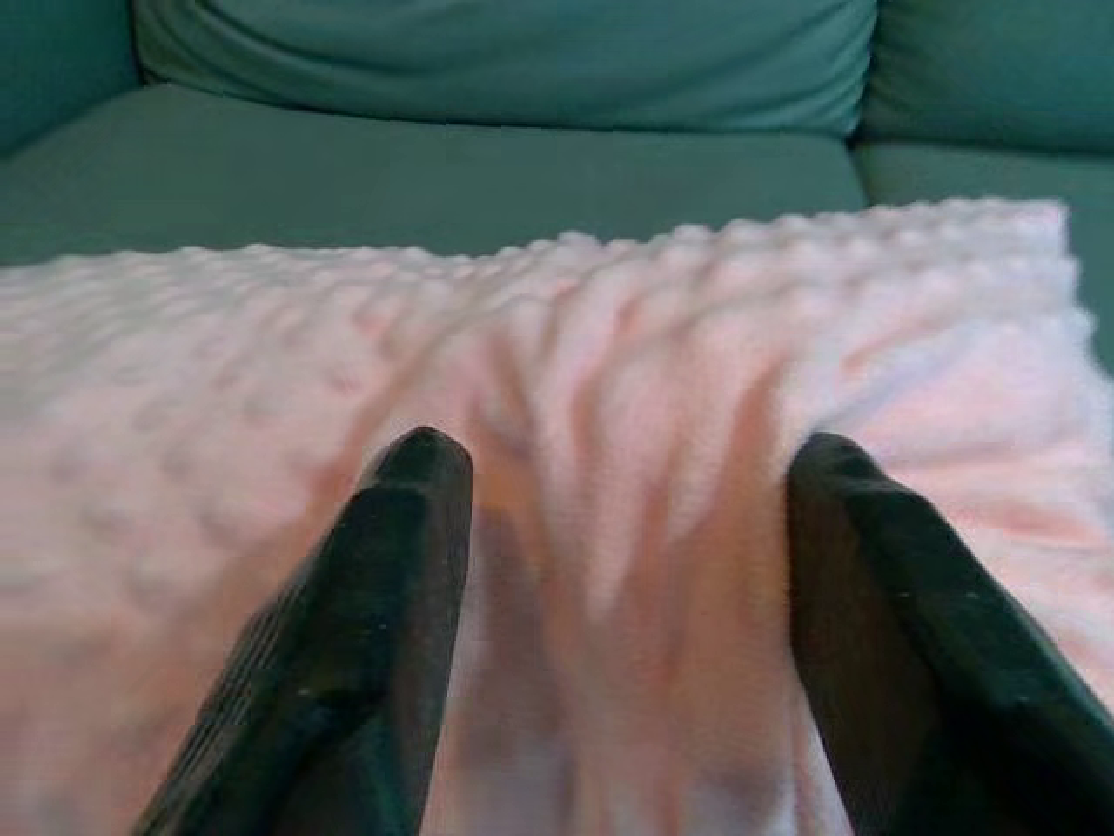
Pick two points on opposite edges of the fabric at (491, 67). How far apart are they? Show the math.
Actual span ≈ 51.3 cm
Edge pixels: (147, 67), (865, 67)
Span in the image = 865 − 147 = 718 px
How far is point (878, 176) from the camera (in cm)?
45.3
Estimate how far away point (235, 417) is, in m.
0.14
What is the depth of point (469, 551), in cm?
10.3
